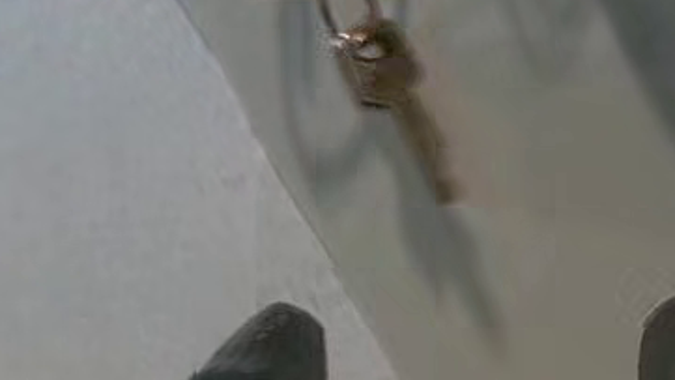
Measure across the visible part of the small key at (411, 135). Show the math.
True size ~ 3.9 cm
Edge pixels: (362, 26), (441, 202)
Apparent size = sqrt((441 - 362)**2 + (202 - 26)**2) = 193 px
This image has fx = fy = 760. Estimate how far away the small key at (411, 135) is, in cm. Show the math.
Depth = focal length * true size / apparent size = 760 * 3.9 / 193 = 15.4 cm
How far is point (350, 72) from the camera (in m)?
0.156
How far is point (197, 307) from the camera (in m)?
0.218
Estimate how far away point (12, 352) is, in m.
0.281
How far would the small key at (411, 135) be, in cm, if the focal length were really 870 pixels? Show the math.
Depth = focal length * true size / apparent size = 870 * 3.9 / 193 = 17.6 cm
